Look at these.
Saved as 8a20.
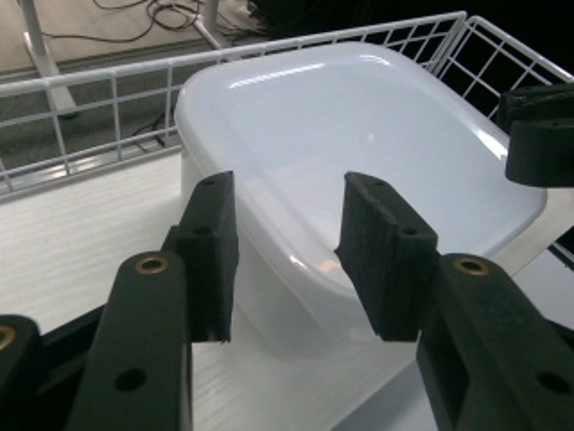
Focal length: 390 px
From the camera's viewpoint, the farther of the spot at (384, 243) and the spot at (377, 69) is the spot at (377, 69).
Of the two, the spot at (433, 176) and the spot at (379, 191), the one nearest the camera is the spot at (379, 191).
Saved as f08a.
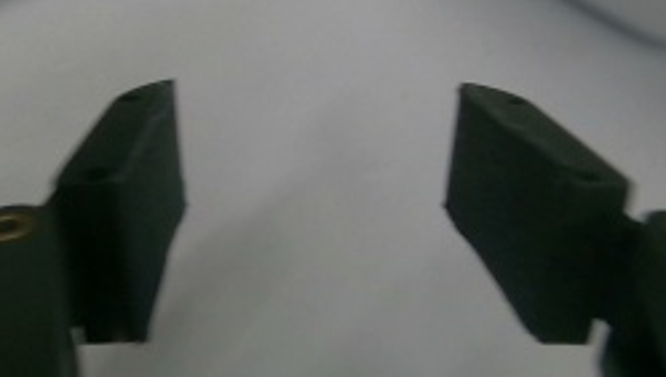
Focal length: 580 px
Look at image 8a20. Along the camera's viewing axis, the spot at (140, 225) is 18 cm out.
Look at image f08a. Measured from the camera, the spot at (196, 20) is 16 cm away.
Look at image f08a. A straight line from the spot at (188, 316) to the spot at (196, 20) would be 9 cm long.
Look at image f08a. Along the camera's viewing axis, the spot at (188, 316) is 13 cm out.
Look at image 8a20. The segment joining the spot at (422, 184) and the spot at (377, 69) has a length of 6 cm.
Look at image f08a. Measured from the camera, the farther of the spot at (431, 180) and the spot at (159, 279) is the spot at (431, 180).
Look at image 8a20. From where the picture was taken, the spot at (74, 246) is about 17 cm away.
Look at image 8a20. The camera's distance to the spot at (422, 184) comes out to 15 cm.
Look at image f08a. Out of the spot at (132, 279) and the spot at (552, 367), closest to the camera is the spot at (132, 279).
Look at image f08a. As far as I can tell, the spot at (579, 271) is 8 cm from the camera.
